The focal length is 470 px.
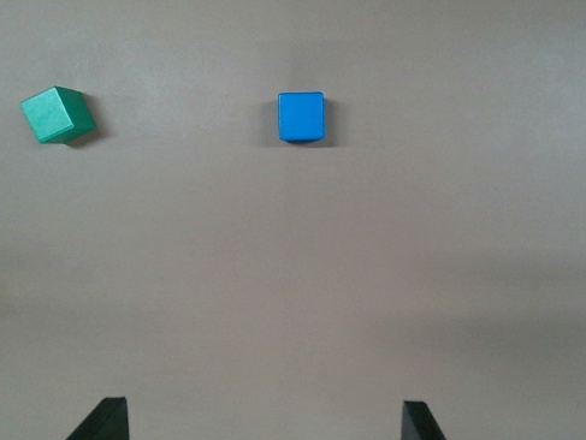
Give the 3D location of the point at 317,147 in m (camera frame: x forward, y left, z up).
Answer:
(0.562, -0.029, 0.086)

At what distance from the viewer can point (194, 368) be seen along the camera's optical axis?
0.619 metres

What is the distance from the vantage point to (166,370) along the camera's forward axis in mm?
623

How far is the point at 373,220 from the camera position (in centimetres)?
57.0

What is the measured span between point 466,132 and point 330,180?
0.552 ft

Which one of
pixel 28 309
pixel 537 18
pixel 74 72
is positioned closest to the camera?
pixel 537 18

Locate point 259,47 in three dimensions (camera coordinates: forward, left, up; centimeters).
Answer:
(55.0, 3.9, 20.0)

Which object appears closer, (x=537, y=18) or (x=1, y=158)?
(x=537, y=18)

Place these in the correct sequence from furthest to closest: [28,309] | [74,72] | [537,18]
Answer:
[28,309]
[74,72]
[537,18]

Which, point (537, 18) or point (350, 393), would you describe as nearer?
point (537, 18)

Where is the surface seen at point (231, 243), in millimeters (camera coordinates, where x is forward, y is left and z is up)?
(588, 77, -30)

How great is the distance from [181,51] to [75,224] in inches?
10.08

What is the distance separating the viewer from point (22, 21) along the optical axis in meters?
0.568

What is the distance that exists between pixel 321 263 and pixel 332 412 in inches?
8.16

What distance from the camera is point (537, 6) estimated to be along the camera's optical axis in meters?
0.520

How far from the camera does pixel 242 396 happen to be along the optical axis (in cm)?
61.9

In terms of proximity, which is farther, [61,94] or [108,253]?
[108,253]

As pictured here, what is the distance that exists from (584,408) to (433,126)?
415 mm

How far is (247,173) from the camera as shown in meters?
0.574

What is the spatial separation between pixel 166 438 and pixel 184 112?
44.4 centimetres

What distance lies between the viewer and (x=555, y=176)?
0.544 metres

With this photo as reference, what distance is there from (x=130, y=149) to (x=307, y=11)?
267 millimetres

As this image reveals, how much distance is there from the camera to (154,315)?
612 millimetres
